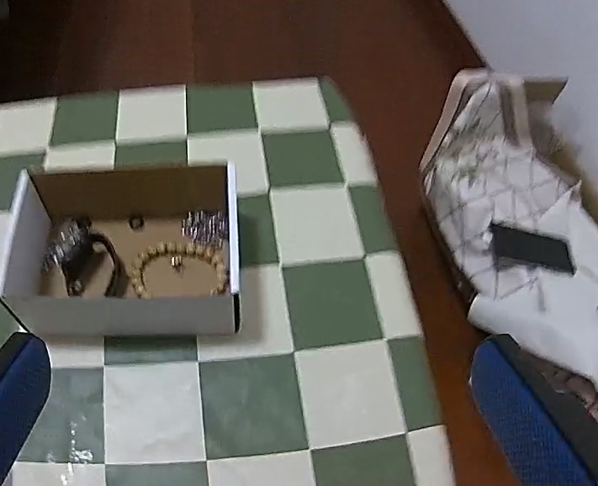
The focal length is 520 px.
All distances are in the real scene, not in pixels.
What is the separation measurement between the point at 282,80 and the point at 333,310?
3.127 feet

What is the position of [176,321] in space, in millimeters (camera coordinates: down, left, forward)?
(61, 93, 387)

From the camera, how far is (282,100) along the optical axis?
570 millimetres

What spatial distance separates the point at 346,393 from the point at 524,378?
31.7cm

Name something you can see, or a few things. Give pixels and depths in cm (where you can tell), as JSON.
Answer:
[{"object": "cardboard box", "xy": [121, 316], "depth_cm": 37.3}, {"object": "bead bracelet", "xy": [177, 272]}]

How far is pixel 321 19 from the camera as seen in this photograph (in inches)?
56.42

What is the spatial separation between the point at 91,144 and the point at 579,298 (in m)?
0.71

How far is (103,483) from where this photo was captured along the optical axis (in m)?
0.34

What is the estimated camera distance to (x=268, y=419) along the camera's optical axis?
15.07 inches

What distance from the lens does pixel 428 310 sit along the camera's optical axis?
0.95 meters

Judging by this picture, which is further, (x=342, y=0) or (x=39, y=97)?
(x=342, y=0)

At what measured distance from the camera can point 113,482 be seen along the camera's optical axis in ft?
1.12

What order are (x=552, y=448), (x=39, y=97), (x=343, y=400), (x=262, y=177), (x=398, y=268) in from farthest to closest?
(x=39, y=97) > (x=262, y=177) > (x=398, y=268) > (x=343, y=400) > (x=552, y=448)

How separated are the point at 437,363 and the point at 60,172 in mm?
721

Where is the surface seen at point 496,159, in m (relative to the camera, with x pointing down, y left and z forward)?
(-0.144, -0.359, 0.883)

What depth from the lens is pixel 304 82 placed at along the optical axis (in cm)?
58.9

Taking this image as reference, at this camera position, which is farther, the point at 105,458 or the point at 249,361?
the point at 249,361

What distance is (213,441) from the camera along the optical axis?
14.53 inches
